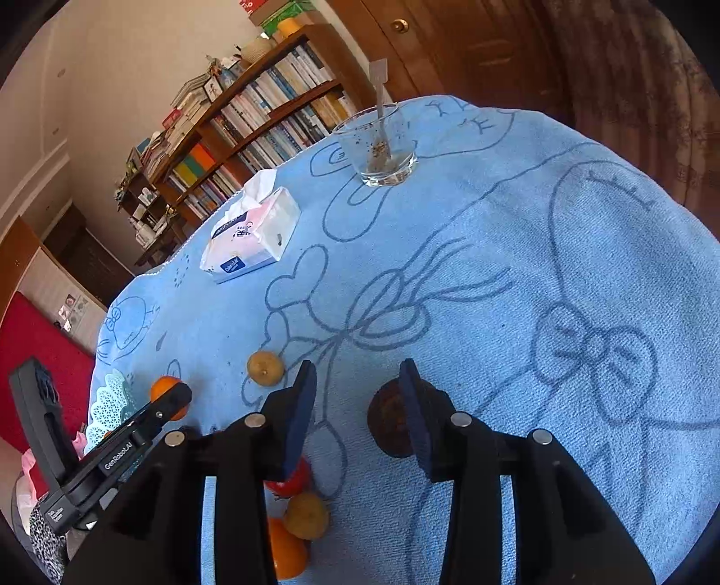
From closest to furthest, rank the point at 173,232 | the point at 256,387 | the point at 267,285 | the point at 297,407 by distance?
1. the point at 297,407
2. the point at 256,387
3. the point at 267,285
4. the point at 173,232

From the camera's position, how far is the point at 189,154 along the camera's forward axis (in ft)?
4.53

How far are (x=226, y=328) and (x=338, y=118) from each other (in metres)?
1.08

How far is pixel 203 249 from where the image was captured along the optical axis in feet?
1.46

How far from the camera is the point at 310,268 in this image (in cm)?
25.2

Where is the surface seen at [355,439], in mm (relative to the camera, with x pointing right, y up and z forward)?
(-2, -83, 140)

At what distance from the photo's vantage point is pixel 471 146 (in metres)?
0.24

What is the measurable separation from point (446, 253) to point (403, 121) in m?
0.16

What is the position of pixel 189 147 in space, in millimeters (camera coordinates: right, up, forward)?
(-1055, 909, 1306)

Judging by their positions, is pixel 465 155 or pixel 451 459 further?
pixel 465 155

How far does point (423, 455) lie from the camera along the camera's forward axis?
2.84 inches

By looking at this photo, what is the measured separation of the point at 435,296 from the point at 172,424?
292 millimetres

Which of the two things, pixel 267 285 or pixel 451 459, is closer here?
pixel 451 459

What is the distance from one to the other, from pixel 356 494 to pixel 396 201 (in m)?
0.23

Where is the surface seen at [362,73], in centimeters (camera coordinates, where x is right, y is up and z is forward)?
(1.2, 95.4, 93.0)

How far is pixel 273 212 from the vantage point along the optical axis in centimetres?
28.9

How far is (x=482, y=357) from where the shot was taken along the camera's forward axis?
0.436ft

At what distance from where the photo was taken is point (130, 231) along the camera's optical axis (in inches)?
111.12

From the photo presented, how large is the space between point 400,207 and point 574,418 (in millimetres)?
209

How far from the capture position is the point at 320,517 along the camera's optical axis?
0.351ft

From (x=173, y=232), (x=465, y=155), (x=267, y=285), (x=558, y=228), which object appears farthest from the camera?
(x=173, y=232)

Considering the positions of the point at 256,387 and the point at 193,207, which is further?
the point at 193,207

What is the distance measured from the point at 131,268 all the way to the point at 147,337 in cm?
537.9
